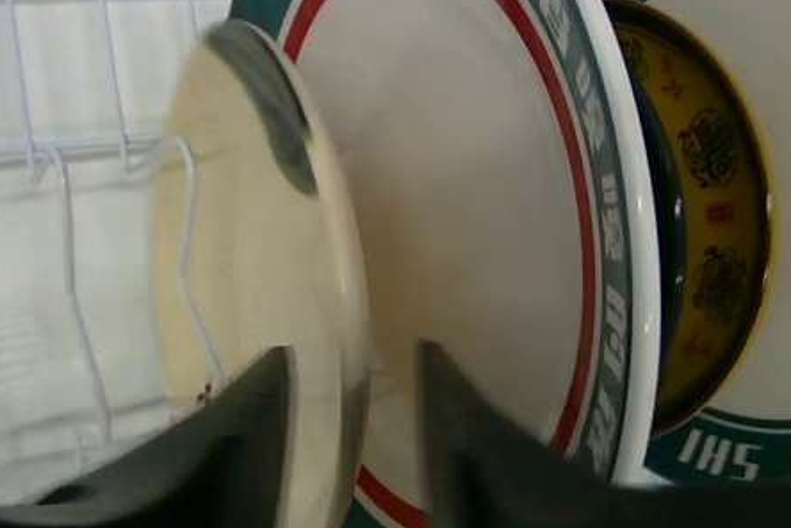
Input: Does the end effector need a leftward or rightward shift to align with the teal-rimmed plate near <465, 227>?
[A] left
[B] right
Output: [B]
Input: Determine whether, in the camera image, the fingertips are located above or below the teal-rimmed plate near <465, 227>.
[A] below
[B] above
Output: [A]
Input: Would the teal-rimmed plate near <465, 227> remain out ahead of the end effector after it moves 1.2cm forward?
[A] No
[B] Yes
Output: [B]
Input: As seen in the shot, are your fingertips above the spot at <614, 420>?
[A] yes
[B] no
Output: [A]
